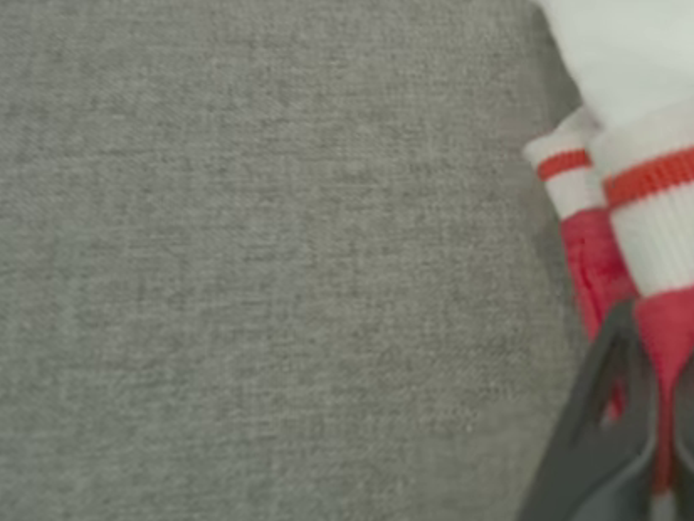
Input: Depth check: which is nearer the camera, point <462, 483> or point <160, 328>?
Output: point <462, 483>
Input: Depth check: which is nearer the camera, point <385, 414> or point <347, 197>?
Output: point <385, 414>
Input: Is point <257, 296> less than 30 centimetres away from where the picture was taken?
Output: yep
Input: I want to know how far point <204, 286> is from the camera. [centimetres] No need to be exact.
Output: about 15 centimetres
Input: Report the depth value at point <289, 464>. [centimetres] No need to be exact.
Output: about 13 centimetres
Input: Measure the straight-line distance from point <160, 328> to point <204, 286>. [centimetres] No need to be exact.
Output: about 1 centimetre
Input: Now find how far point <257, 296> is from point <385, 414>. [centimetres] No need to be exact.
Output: about 3 centimetres
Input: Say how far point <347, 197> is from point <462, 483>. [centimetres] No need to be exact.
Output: about 6 centimetres
